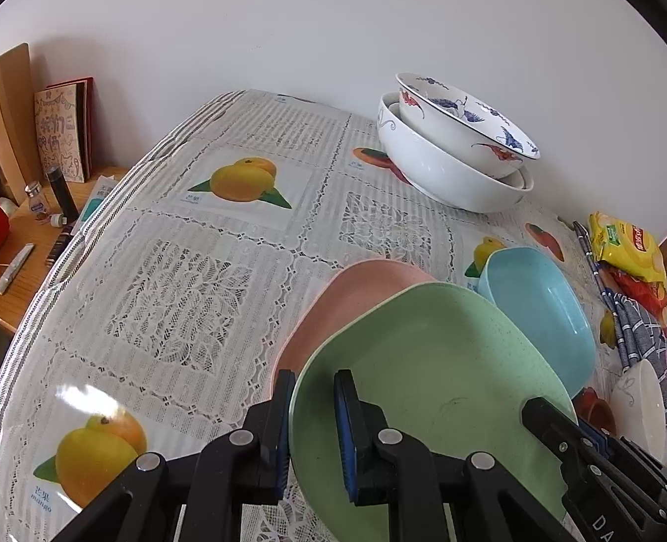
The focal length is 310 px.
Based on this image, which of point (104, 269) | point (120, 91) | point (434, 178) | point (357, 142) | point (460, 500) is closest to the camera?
point (460, 500)

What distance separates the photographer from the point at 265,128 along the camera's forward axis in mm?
319

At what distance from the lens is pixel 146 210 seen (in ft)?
0.68

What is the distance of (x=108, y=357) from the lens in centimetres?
13.6

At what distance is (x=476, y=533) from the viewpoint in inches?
1.73

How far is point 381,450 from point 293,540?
0.10 meters

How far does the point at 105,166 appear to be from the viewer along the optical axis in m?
0.48

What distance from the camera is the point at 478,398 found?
14.7 centimetres

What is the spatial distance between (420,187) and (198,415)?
0.958ft

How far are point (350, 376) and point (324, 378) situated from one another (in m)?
0.01

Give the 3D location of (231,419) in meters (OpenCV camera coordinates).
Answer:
(-0.053, 0.077, 0.139)

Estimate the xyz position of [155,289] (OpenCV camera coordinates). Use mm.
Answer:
(-113, 9, 171)

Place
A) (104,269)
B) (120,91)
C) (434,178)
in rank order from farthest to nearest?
(120,91) > (434,178) > (104,269)

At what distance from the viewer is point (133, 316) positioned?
0.15 m

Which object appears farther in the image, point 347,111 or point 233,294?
point 347,111

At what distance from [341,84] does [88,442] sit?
1.548 ft

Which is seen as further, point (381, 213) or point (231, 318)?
point (381, 213)

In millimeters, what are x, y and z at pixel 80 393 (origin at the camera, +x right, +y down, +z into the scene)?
(-143, 65, 117)

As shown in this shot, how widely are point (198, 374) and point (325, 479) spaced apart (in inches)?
3.59

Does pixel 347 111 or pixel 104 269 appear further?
pixel 347 111

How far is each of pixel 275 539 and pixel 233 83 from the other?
519mm

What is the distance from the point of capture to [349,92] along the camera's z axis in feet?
1.26

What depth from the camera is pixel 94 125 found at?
1.355ft
